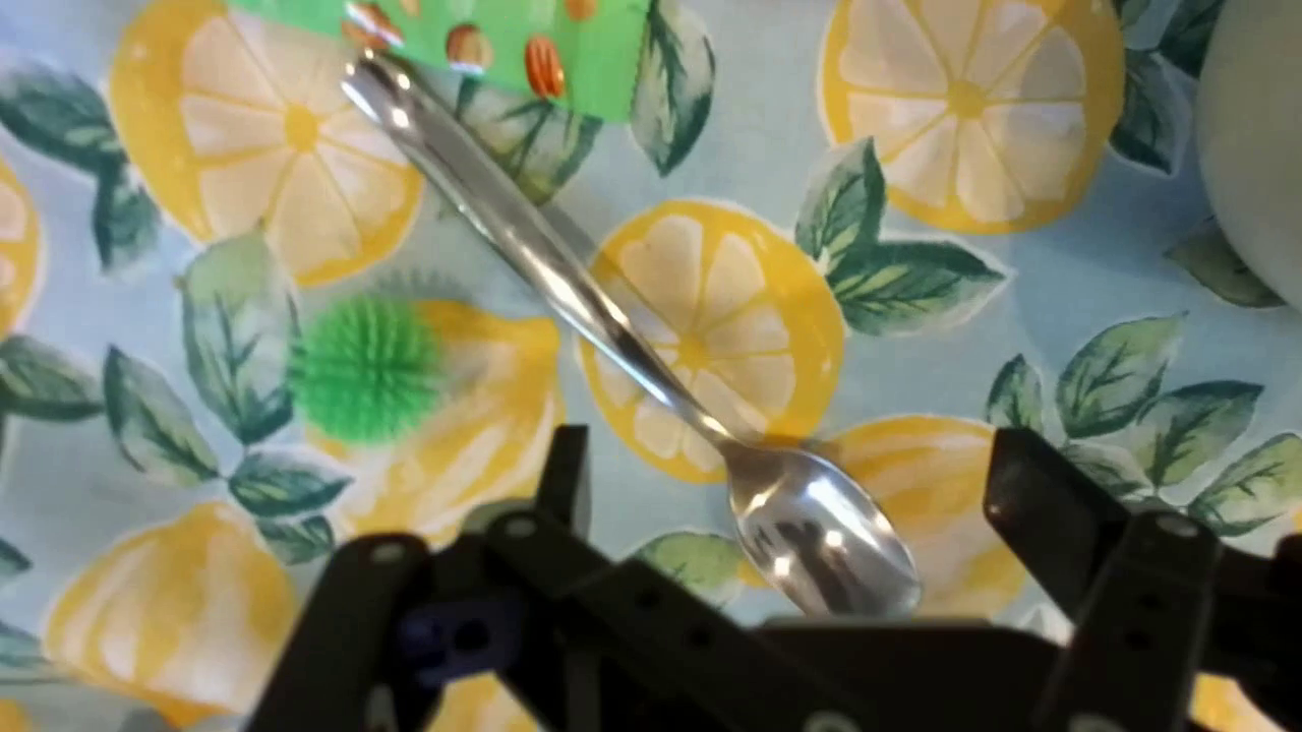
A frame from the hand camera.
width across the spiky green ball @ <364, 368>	4.2 cm.
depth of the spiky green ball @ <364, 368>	21.0 cm.
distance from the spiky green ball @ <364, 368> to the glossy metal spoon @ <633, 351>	7.6 cm.
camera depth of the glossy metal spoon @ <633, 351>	20.6 cm.
